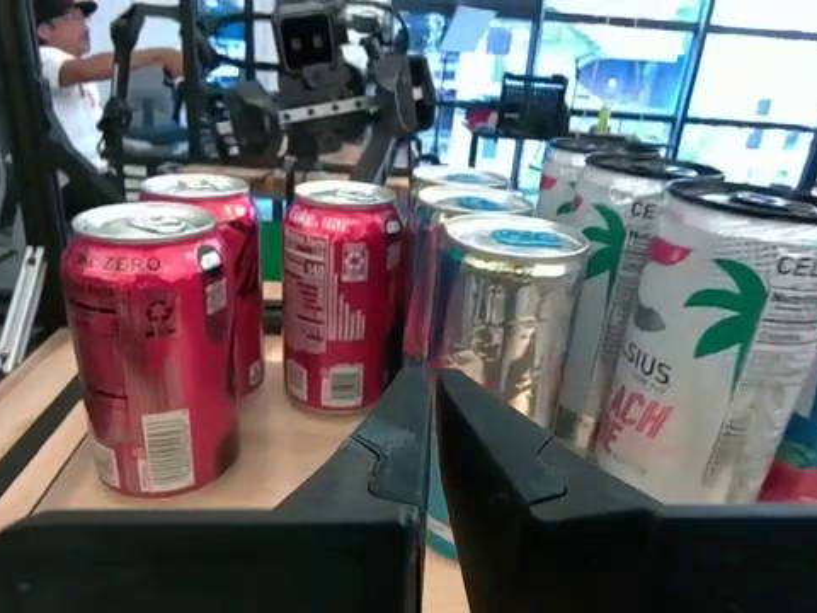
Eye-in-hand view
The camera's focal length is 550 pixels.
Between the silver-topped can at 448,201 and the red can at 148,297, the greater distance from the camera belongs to the silver-topped can.
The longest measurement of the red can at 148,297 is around 12.7 centimeters.
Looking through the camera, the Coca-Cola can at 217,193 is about 27.1 centimeters away.
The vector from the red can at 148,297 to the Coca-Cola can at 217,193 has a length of 8.4 centimeters.
